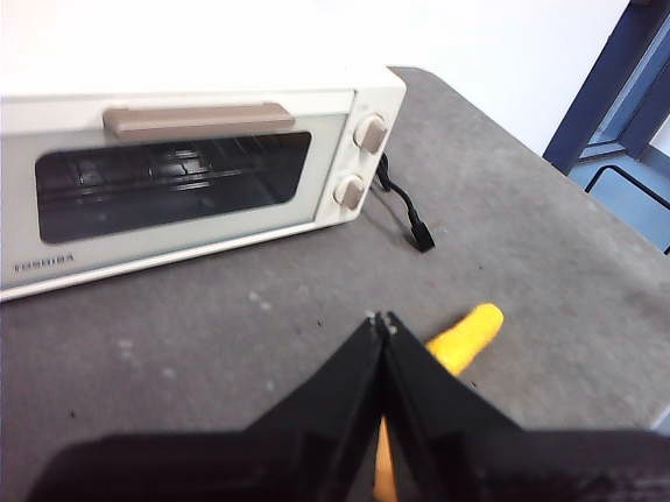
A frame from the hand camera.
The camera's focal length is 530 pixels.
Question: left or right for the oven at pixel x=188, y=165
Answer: left

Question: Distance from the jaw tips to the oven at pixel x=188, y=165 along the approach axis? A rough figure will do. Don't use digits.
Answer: twelve inches

